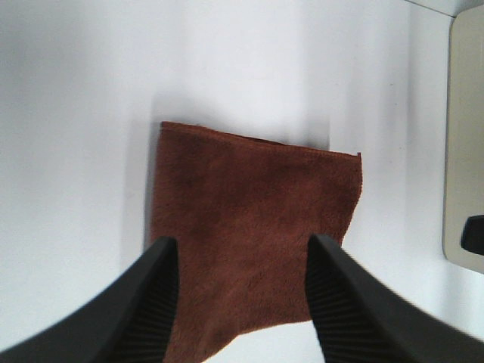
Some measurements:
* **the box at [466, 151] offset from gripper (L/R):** 26.1 cm right
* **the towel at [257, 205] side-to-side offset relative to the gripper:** 1.5 cm right
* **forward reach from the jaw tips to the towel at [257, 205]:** 14.5 cm
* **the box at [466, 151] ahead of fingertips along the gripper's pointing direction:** 30.1 cm
